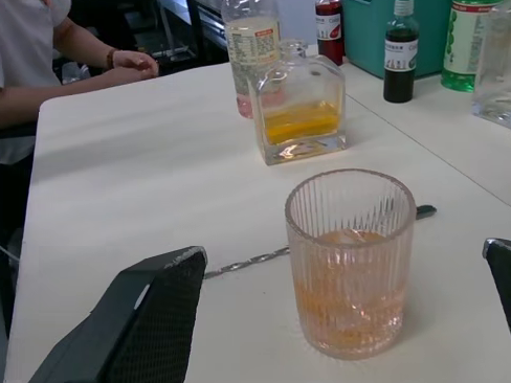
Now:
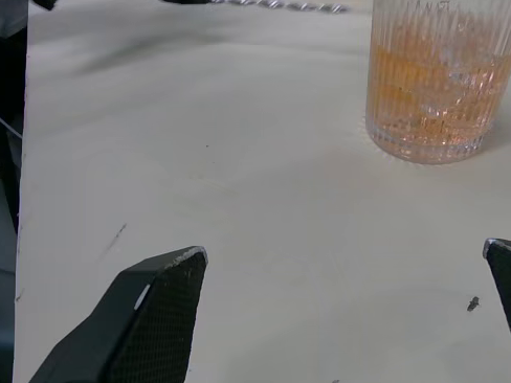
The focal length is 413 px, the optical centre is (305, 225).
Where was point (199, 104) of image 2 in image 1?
hidden
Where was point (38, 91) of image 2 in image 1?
[30, 286]
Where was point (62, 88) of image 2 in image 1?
[51, 282]
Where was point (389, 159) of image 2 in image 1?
[320, 355]
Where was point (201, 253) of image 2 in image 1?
on the gripper
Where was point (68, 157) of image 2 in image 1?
hidden
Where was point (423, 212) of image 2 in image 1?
out of view
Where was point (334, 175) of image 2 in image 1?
[273, 375]
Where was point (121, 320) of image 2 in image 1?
on the gripper
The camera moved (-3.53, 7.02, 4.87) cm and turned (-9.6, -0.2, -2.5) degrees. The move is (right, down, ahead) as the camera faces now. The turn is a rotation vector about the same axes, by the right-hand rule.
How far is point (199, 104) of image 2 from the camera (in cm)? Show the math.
Match in image 1: hidden, so can't triangulate
Estimated depth: about 24.7 cm
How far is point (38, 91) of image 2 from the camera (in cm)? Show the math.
Match in image 1: (30, 286)
Lens distortion: small
With the camera's turn undone = (30, 286) rotated by (9.6, 0.2, 2.5) degrees = (33, 204)
Disparity in y = 204 - 91 = 113 px
Pixels from centre = 204 - 225 = -21 px
Depth = (focal length * move down - pixels from centre * move ahead) / disparity = (413 * 7.02 - (-21) * 4.87) / 113 = (2899.26 - (-102.27)) / 113 = 3001.53 / 113 = 26.6 cm
